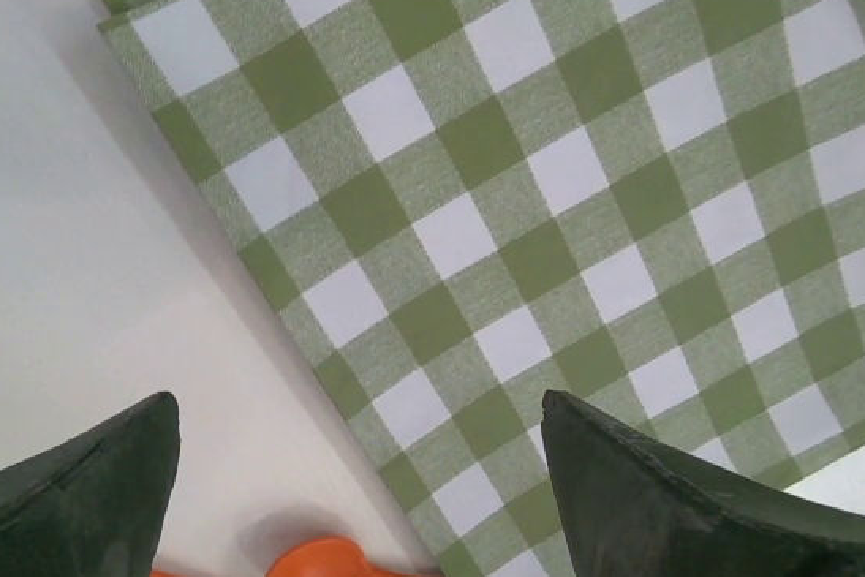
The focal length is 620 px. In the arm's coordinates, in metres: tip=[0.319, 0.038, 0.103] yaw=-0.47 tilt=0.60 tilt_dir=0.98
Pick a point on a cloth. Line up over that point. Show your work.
Cloth: pixel (502, 176)
Going straight down, the gripper lands at: (342, 316)
Gap right in the picture ≈ 0.060 m
Gap up in the picture ≈ 0.050 m
Picture right, in the arm's axes = (cos(yaw), sin(yaw)) = (cos(-0.47), sin(-0.47)) = (0.892, -0.453)
Picture up, in the arm's axes = (-sin(yaw), cos(yaw)) = (0.453, 0.892)
Move = gap right × picture right + gap up × picture up = 0.060 × (0.892, -0.453) + 0.050 × (0.453, 0.892) = (0.076, 0.017) m
Target = tip + move = (0.319, 0.038) + (0.076, 0.017) = (0.395, 0.055) m
Length of the move = √(0.076² + 0.017²) = 0.078 m
Lined up before the move (within 0.02 m)? 0.078 ≥ 0.02, so no
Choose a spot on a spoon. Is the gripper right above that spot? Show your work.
Spoon: pixel (320, 571)
Going straight down, the gripper lands at: (342, 316)
Gap right in the picture ≈ -0.012 m
Gap up in the picture ≈ -0.107 m
Picture right, in the arm's axes = (cos(yaw), sin(yaw)) = (cos(-0.47), sin(-0.47)) = (0.892, -0.453)
Picture up, in the arm's axes = (-sin(yaw), cos(yaw)) = (0.453, 0.892)
Move = gap right × picture right + gap up × picture up = -0.012 × (0.892, -0.453) + (-0.107) × (0.453, 0.892) = (-0.059, -0.090) m
Target = tip + move = (0.319, 0.038) + (-0.059, -0.090) = (0.260, -0.052) m
Length of the move = √((-0.059)² + (-0.090)²) = 0.108 m
Lined up (within 0.02 m)? 0.108 ≥ 0.02, so no
